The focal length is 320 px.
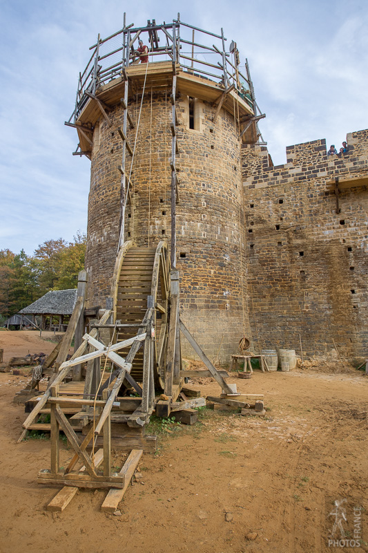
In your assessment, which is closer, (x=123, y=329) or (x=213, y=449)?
(x=213, y=449)

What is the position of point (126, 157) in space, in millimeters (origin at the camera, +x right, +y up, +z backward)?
(-2138, 4390, -11703)

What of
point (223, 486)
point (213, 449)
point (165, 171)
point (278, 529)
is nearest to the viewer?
point (278, 529)

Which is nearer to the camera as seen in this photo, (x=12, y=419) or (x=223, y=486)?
(x=223, y=486)

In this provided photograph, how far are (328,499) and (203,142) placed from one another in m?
11.4

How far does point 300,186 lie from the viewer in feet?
42.8

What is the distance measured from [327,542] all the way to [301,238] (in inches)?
450

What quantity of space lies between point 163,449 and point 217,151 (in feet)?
35.5

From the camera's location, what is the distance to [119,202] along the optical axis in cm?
1154

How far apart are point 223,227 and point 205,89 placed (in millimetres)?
5082

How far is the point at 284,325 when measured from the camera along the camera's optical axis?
12352mm

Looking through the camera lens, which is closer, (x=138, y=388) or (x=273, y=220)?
(x=138, y=388)

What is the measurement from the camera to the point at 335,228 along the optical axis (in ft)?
40.5

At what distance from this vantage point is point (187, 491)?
10.8 ft

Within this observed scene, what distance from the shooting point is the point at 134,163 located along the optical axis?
11.6 m

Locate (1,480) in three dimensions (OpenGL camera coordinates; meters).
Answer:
(-2.00, -2.23, -3.49)

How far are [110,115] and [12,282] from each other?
28.8 m

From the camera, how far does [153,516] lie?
2.86m

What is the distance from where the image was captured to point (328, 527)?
267 cm

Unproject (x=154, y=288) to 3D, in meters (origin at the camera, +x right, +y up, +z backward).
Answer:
(-0.49, -0.20, -5.25)

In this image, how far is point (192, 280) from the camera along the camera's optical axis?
10820 millimetres

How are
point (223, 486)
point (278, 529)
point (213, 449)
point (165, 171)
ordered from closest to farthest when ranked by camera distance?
point (278, 529) → point (223, 486) → point (213, 449) → point (165, 171)

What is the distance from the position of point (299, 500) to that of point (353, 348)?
9737 mm
